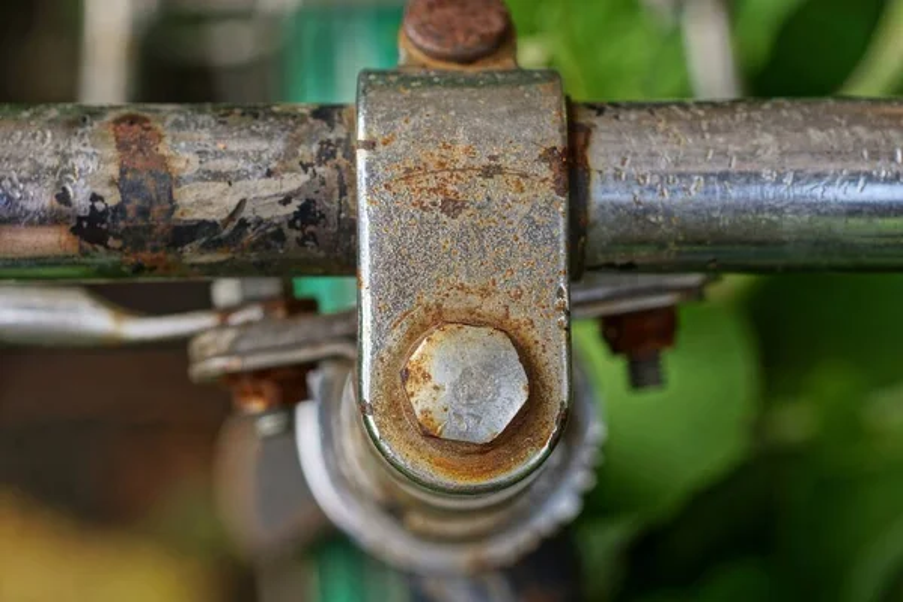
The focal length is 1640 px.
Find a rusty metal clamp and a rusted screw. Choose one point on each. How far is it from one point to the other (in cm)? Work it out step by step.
Rusty metal clamp: pixel (462, 273), depth ≈ 22.5 cm
Rusted screw: pixel (465, 383), depth ≈ 22.1 cm
Difference across the image ≈ 1.5 cm
Depth difference = 22.5 - 22.1 = 0.4 cm
Distance = √(difference across the image² + depth difference²) = √(1.5² + 0.4²) = 1.6 cm
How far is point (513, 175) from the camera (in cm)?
22.7
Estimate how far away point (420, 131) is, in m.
0.227
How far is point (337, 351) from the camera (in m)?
0.275
